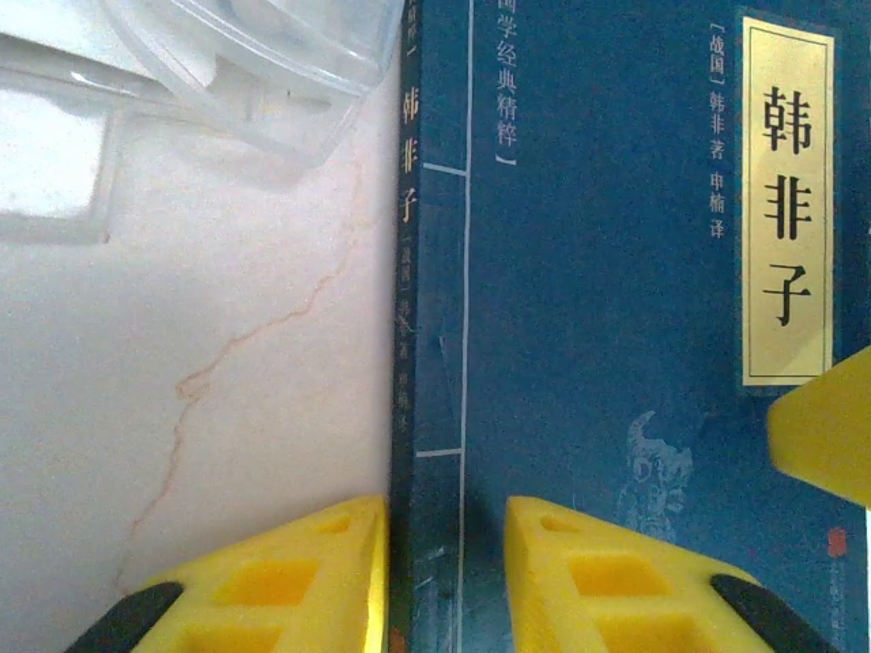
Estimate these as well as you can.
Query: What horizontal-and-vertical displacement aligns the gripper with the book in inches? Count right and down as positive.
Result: +1.6, -1.8
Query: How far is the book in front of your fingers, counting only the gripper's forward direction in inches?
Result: 1.8
